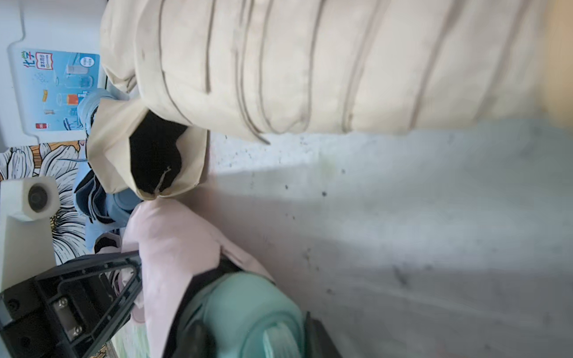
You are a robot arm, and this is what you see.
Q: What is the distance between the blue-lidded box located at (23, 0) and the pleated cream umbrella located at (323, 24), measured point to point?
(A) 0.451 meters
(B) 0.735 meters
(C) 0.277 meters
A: A
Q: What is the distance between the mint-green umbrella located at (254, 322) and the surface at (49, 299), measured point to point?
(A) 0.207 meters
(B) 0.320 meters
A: A
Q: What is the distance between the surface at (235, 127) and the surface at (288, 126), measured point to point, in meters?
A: 0.022 meters
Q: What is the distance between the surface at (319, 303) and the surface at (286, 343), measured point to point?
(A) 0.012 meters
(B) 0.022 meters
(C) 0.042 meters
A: C
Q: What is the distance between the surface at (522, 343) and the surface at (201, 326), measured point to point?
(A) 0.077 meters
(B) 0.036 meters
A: A
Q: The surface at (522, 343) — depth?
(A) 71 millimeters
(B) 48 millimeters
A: A
